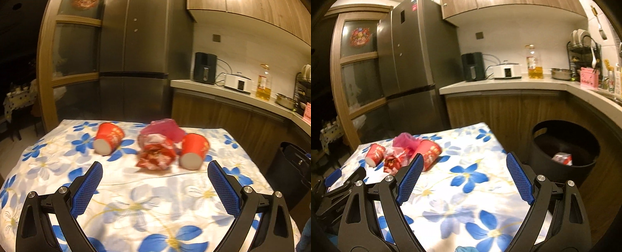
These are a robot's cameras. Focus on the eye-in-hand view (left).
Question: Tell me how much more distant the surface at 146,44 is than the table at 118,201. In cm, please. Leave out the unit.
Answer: 57.2

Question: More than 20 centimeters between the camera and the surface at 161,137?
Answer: Yes.

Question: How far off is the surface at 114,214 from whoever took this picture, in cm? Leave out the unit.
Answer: 16.3

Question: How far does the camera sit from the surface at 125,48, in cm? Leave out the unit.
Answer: 85.0

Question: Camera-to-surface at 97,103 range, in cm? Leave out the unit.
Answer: 126.2

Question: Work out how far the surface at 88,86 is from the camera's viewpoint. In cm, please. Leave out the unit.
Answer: 112.4

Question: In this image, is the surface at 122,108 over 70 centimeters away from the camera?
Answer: Yes.

